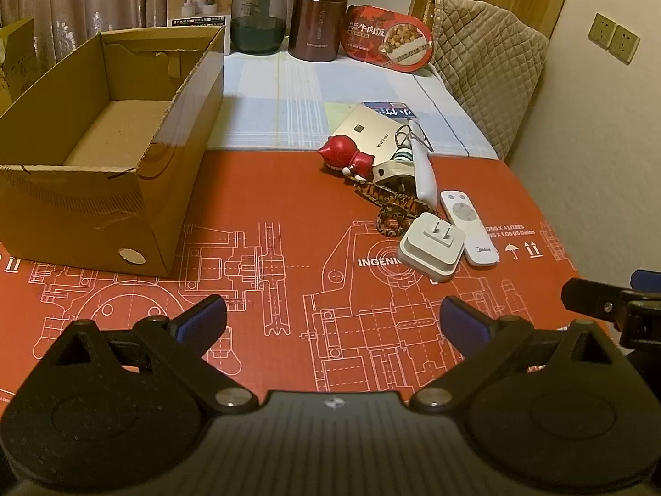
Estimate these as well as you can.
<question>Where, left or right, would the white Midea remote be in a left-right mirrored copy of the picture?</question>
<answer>left</answer>
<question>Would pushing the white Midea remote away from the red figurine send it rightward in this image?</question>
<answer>yes</answer>
